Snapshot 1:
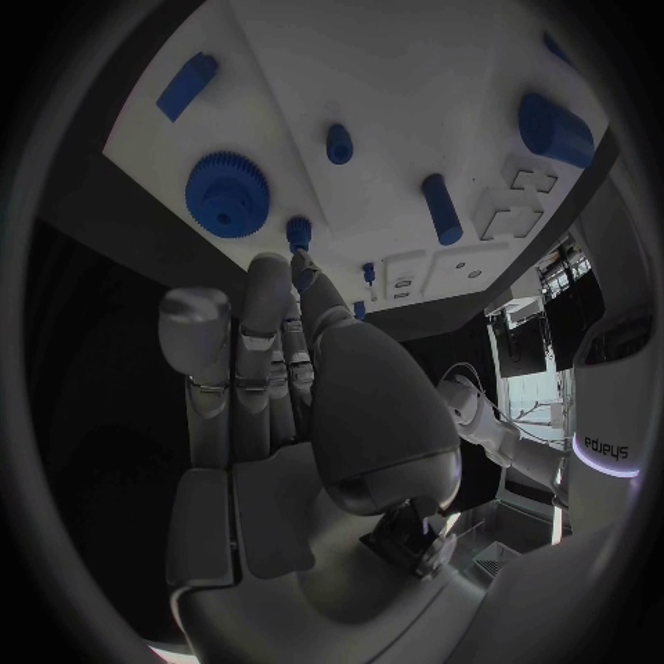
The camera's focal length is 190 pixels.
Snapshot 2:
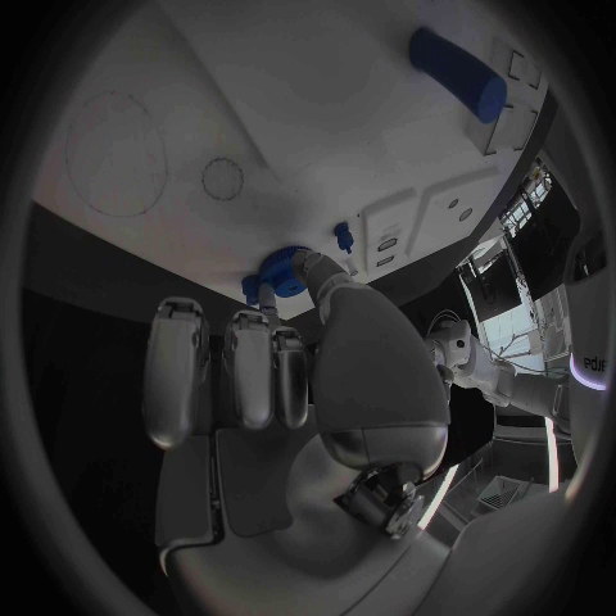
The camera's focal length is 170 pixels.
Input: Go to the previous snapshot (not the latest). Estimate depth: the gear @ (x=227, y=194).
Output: 0.094 meters
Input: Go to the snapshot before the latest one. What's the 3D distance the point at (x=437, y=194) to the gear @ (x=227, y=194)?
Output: 0.132 meters
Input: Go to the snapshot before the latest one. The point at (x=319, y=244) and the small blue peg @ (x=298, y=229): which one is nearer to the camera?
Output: the small blue peg @ (x=298, y=229)
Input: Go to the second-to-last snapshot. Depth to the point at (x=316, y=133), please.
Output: 0.075 meters
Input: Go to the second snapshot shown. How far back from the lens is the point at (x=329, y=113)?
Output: 0.056 meters
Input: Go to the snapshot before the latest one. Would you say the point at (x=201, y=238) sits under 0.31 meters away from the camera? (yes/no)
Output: yes
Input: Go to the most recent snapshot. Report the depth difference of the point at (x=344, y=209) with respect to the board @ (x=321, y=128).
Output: 0.067 meters
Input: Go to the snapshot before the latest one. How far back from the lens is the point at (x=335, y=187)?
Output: 0.108 meters
